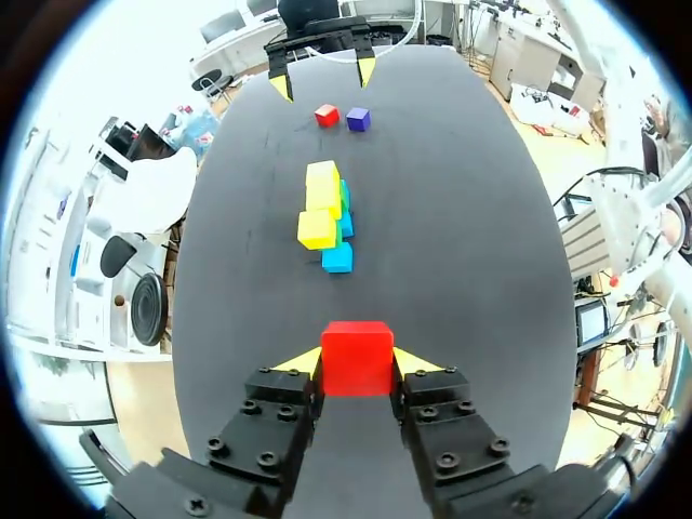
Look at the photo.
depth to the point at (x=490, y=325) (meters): 0.245
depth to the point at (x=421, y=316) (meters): 0.264
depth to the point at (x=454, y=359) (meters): 0.243
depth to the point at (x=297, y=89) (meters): 0.431
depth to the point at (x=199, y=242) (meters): 0.348
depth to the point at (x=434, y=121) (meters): 0.338
